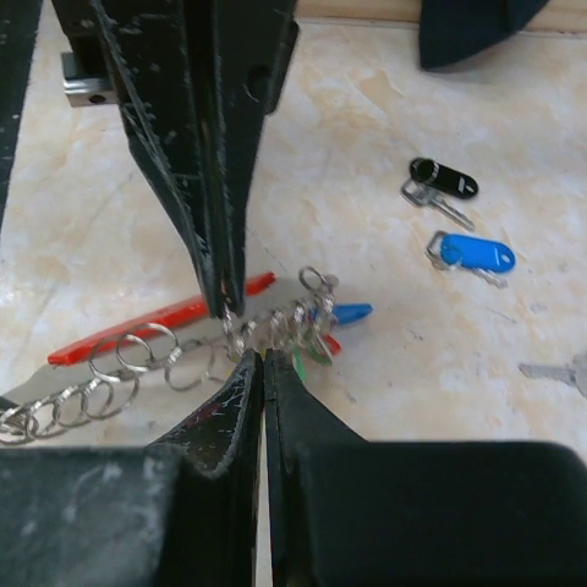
**Question:** For someone facing the lens head-on, which arm, left or right, would have to reach across their body to touch the blue key seen at (464, 251)?
**Answer:** Right

**Question:** If you had to point to where the bare silver key seen at (422, 196) isn't, would you point right or left of centre?
**Answer:** Left

